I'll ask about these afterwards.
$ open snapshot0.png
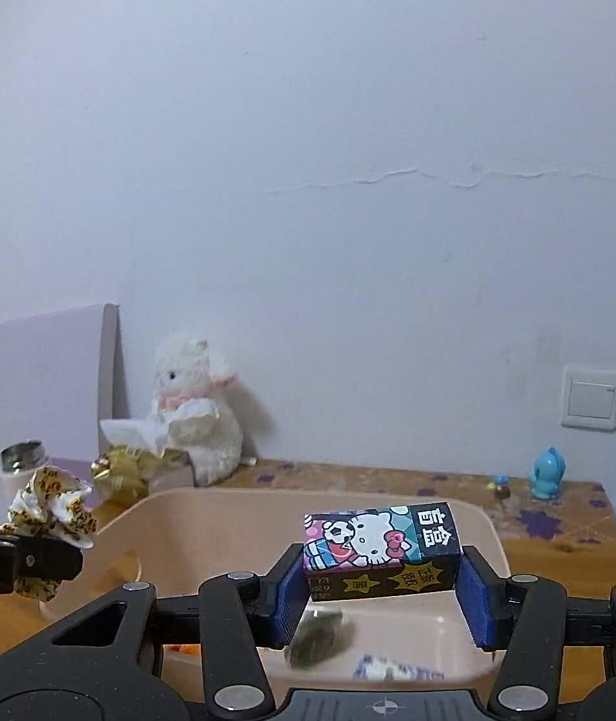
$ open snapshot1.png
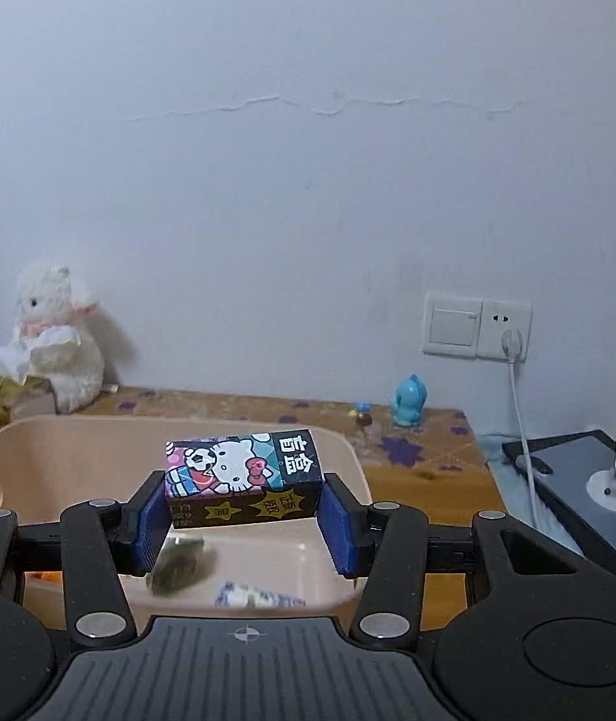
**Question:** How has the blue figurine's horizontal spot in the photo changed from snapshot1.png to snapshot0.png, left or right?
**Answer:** right

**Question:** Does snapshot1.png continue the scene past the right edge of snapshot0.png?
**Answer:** yes

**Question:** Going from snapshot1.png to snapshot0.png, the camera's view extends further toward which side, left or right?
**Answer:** left

